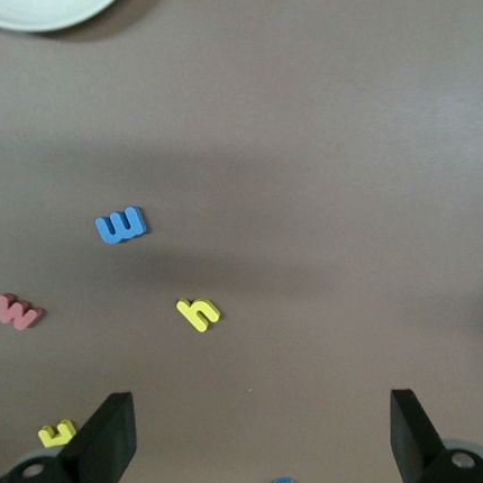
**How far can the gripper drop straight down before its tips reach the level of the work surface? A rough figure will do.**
21 centimeters

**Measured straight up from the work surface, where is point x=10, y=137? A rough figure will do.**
0 centimeters

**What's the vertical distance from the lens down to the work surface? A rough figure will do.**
36 centimeters

